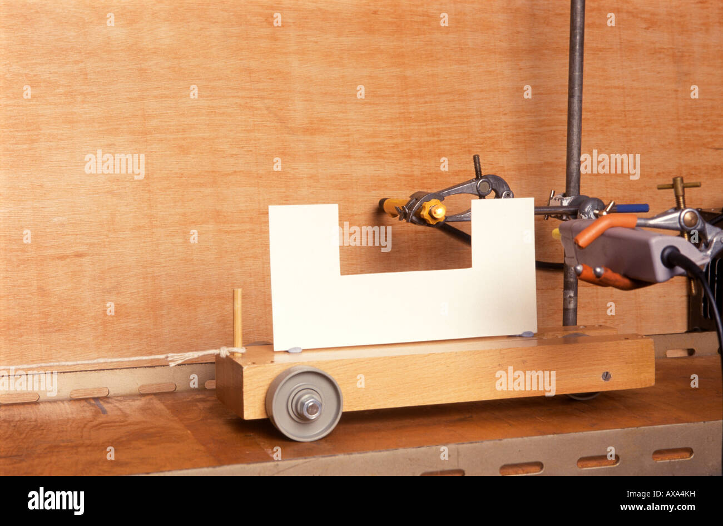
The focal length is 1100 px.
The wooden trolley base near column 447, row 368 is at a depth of 86.6 cm.
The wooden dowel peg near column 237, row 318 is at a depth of 90.0 cm.
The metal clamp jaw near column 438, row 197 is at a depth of 97.9 cm.
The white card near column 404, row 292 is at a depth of 90.6 cm.
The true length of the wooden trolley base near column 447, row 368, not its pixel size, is 34.9 cm.
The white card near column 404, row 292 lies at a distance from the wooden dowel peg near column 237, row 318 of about 13.9 cm.
